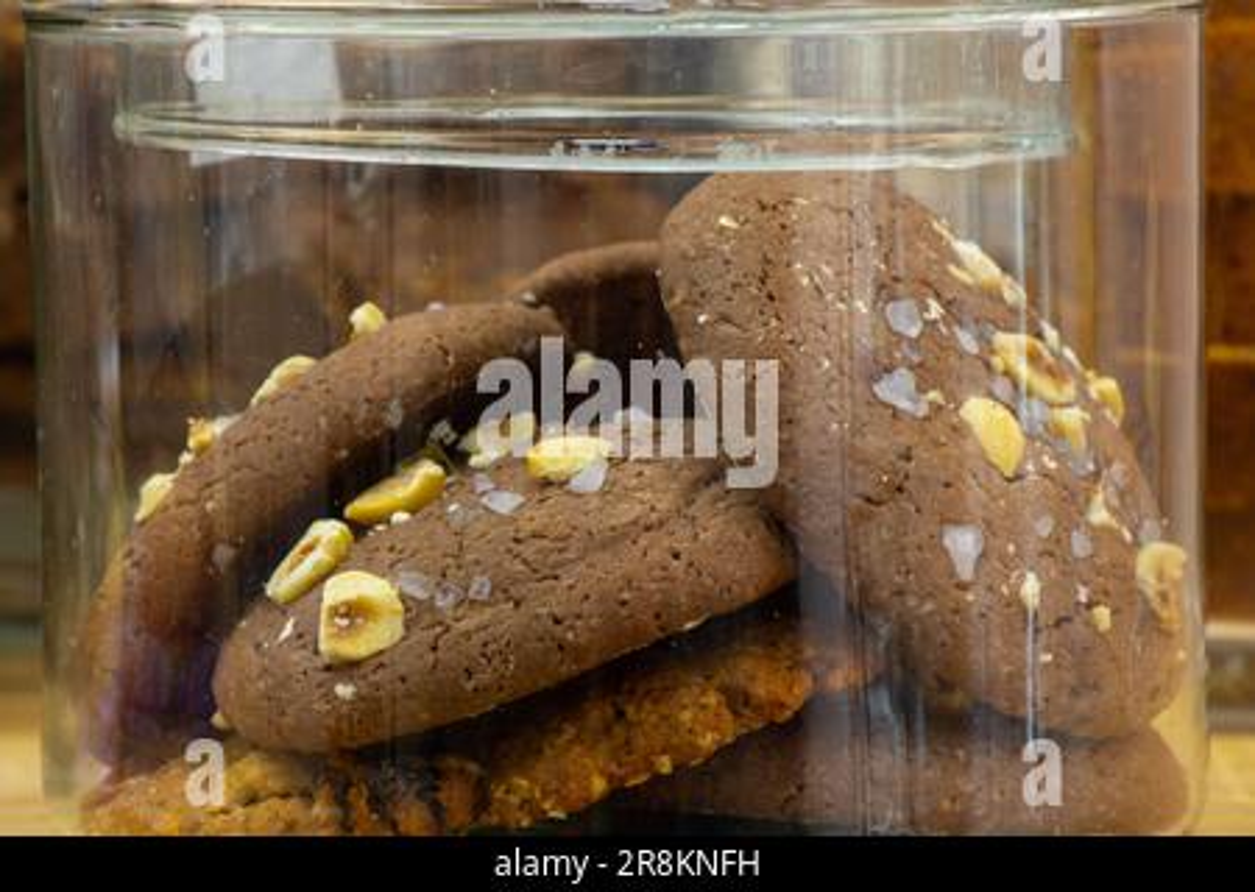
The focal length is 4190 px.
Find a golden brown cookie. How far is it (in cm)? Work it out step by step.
Location: (520, 742)
Opposite edges: (96, 832), (877, 659)
Apparent size = √((877 − 96)² + (832 − 659)²) = 800 px
Actual size ≈ 7.8 cm
Depth = focal length × actual size ÷ apparent size = 4190 × 7.8 ÷ 800 = 40.9 cm
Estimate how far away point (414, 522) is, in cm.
41.2
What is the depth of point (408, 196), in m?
0.433
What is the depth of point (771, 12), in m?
0.419
